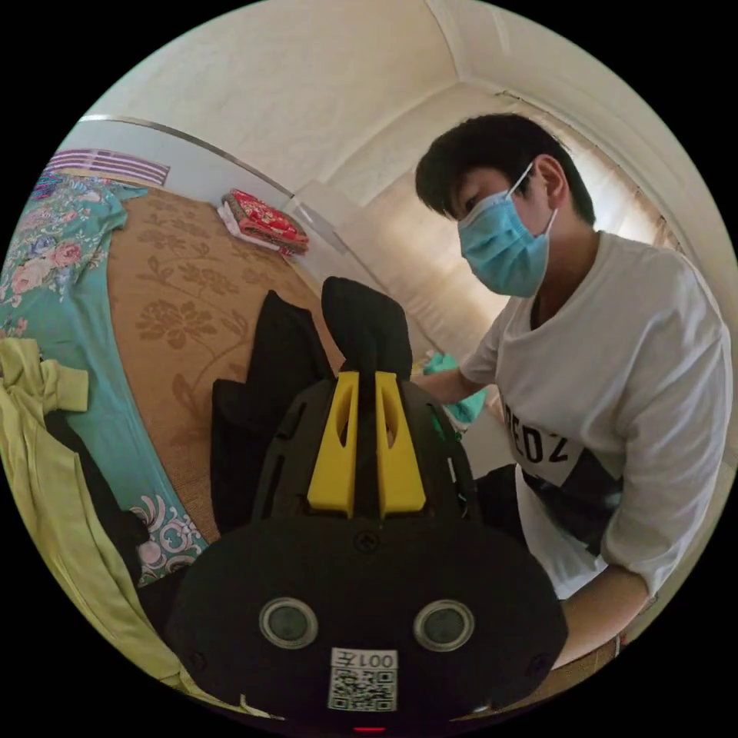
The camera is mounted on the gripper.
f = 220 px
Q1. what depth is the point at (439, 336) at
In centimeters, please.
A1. The depth is 104.4 cm.

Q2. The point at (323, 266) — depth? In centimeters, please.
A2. The camera is 117.3 cm from the point at (323, 266).

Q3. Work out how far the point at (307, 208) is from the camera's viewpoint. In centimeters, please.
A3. It's 117.5 cm away.

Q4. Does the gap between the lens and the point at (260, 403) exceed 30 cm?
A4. Yes

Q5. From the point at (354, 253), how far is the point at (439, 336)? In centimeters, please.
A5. The distance is about 66.8 cm.

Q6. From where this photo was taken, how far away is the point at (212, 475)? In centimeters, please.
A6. Estimated at 24.1 cm.

